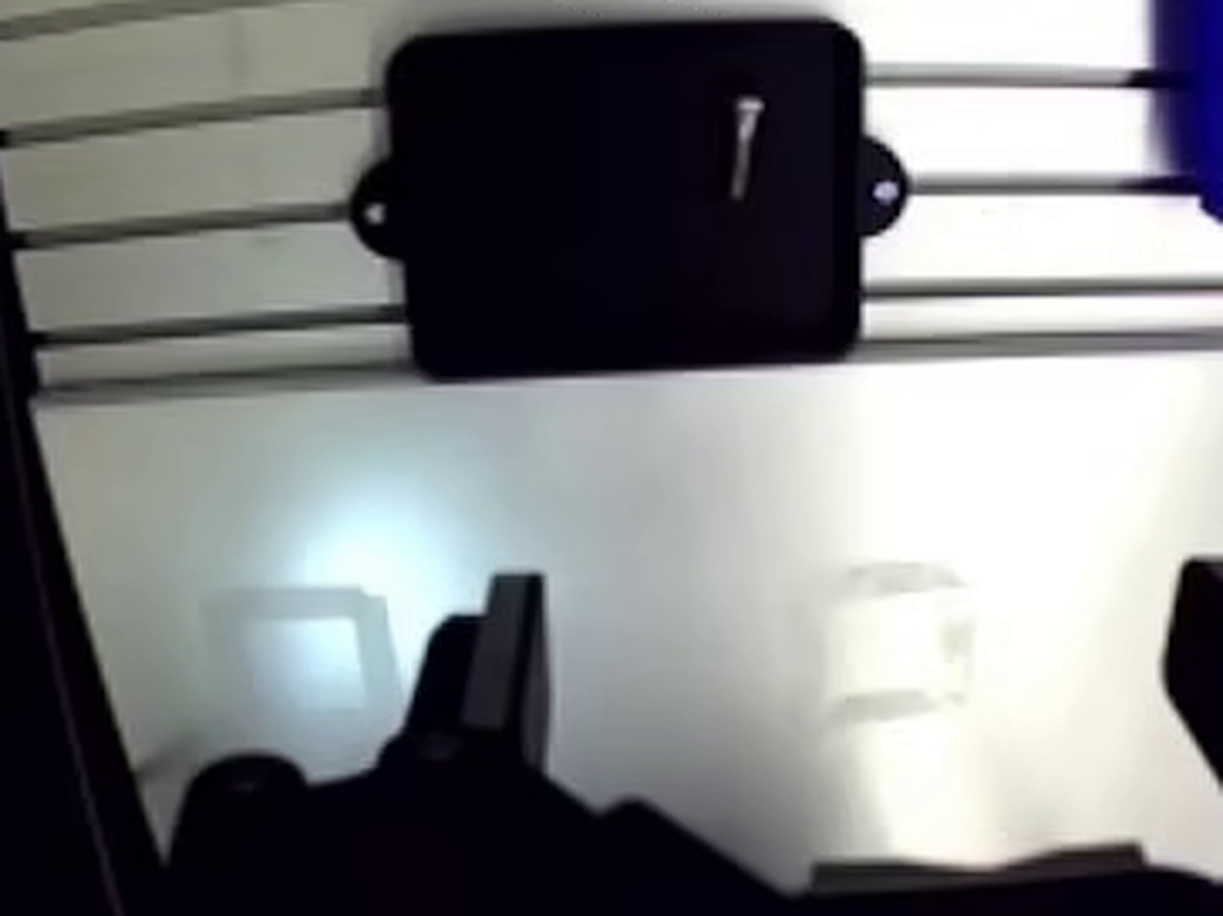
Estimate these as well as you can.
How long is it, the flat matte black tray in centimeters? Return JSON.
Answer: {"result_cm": 24.4}
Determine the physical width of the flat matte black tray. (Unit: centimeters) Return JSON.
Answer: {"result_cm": 15.2}
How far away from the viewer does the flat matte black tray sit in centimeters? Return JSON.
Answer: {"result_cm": 55.4}
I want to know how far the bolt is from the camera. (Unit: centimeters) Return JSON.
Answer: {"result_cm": 53.4}
